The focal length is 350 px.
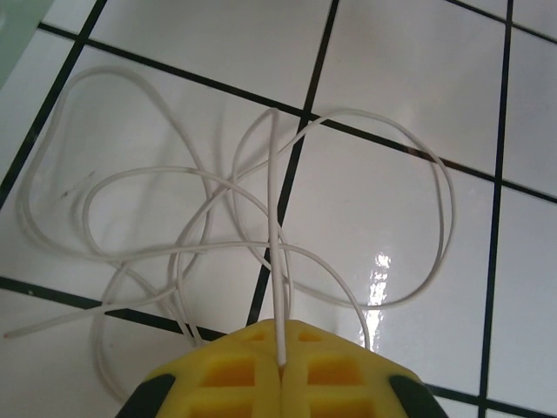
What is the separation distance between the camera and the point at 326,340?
0.256ft

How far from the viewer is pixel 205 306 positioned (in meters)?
0.128

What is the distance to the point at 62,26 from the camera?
143mm

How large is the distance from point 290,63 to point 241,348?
0.132m

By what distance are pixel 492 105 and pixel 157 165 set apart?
16.9 cm

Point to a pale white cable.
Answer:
(276, 218)

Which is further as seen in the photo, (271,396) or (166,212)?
(166,212)

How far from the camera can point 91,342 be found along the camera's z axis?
0.387 feet

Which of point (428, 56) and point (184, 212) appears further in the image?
point (428, 56)

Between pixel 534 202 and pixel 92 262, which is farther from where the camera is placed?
pixel 534 202

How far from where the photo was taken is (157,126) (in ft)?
0.461

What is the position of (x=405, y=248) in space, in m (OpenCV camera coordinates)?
(0.056, 0.016, 0.149)

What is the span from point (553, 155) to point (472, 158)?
0.050 m

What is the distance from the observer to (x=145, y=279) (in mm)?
126

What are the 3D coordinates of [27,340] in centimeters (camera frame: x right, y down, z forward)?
(-8.4, 4.4, 11.4)

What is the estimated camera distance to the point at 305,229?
0.142 m

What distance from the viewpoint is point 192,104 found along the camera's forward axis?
0.146 meters

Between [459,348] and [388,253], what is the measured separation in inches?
1.92
